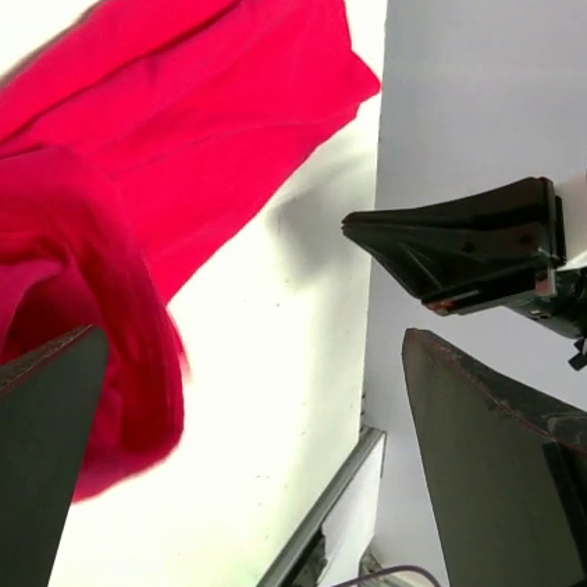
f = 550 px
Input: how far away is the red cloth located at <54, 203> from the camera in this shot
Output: ~20.1 cm
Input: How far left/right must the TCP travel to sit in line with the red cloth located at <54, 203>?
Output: 7.5 cm left
